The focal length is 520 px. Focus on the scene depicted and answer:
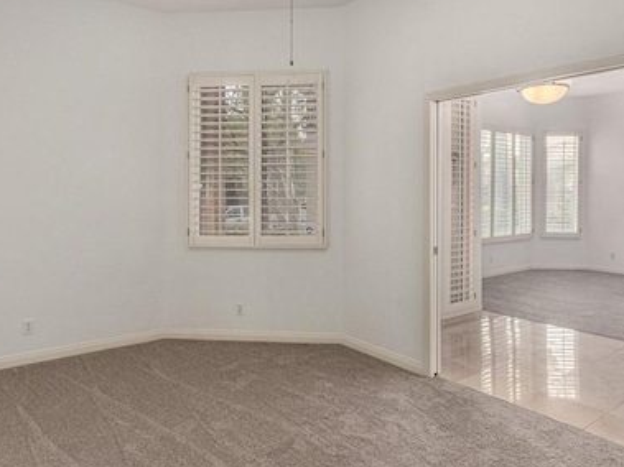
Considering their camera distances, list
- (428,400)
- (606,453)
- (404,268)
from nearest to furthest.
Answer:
(606,453)
(428,400)
(404,268)

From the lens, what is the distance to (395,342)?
14.2ft

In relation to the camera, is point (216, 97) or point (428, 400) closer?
point (428, 400)

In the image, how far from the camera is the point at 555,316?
5.82m

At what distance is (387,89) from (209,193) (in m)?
1.95

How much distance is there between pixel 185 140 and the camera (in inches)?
197

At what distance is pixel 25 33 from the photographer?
4.29 m

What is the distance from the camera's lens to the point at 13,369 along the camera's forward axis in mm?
4378

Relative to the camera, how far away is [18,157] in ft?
14.3

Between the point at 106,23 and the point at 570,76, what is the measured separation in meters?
3.93

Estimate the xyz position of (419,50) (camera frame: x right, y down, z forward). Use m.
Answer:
(0.85, -1.46, 3.93)

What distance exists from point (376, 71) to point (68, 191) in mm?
2872

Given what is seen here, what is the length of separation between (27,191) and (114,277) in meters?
1.04

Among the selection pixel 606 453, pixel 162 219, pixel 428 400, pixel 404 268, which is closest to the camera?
pixel 606 453

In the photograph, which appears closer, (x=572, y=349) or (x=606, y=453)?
(x=606, y=453)

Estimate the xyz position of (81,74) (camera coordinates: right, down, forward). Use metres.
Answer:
(-2.02, -1.41, 4.58)

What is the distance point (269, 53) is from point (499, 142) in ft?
16.7

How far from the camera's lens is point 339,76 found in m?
4.75

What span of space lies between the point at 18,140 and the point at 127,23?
1.43 m

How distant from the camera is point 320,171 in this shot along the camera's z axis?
4833 mm

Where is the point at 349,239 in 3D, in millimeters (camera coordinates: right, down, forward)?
(362, 44, 4794)

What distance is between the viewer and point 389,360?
4.37m

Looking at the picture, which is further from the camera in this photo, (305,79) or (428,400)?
(305,79)
